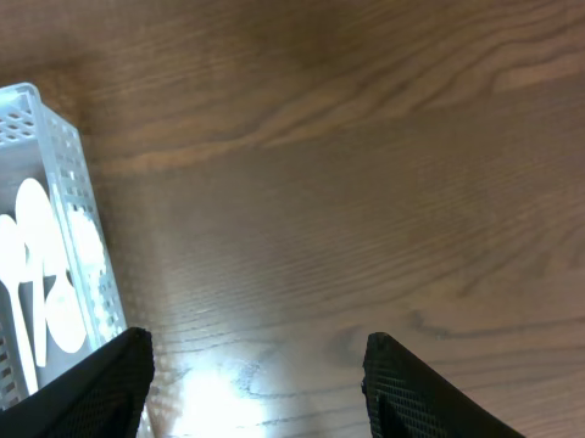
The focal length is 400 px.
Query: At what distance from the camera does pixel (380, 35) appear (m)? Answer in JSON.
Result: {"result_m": 0.375}
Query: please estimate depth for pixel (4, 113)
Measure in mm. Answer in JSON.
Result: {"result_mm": 273}
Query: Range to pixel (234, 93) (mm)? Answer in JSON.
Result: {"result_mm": 360}
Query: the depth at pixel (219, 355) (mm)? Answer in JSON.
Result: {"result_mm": 360}
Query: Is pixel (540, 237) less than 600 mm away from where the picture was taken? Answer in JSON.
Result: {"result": true}
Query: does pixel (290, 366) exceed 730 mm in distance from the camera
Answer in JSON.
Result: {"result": false}
